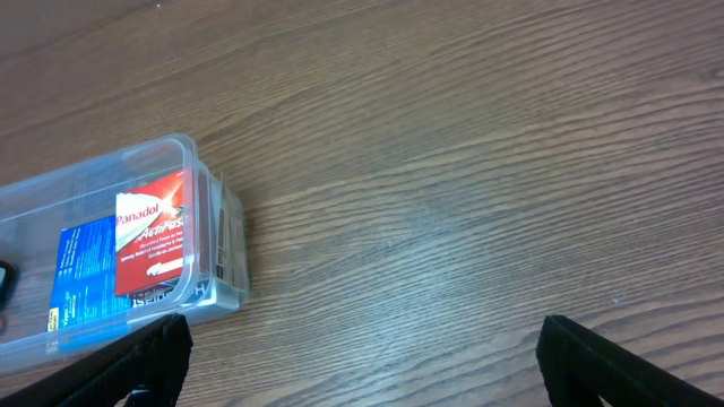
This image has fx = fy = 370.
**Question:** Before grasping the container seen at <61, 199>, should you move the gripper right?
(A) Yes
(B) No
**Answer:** B

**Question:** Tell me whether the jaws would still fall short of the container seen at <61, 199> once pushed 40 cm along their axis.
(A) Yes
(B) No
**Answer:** B

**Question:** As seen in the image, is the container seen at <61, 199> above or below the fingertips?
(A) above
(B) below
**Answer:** A

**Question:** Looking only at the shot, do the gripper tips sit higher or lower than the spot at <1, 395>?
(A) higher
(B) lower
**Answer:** A

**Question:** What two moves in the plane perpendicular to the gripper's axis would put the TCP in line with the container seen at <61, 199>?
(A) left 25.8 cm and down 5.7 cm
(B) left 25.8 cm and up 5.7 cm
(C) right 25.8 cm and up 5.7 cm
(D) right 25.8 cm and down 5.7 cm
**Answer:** A

